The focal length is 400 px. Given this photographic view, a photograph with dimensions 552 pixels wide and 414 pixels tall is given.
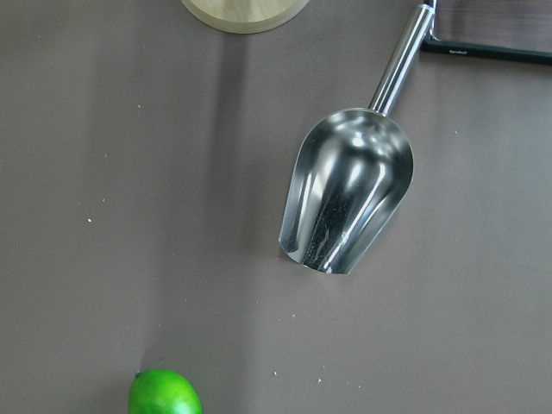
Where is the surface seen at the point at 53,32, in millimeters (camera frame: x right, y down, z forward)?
(-219, -170, 389)

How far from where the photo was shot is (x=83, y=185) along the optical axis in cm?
38.1

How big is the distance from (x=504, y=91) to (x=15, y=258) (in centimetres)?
48.9

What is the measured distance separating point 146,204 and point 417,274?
0.858 ft

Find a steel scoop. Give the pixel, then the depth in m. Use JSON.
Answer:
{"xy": [349, 195], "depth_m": 0.346}

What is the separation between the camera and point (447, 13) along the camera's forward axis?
0.375 m

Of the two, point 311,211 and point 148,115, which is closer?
point 311,211

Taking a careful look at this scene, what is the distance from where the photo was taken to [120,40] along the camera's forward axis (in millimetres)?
387

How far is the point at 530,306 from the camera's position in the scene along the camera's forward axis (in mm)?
362

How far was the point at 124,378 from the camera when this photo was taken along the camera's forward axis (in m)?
0.371

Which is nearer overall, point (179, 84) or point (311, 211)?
point (311, 211)

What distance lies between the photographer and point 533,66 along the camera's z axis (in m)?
0.372

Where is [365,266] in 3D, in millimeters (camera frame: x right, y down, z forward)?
(81, 57, 369)

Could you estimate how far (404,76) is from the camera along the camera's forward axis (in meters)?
0.354

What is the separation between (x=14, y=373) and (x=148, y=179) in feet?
0.732

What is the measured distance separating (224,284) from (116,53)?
245mm

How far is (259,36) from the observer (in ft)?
1.255
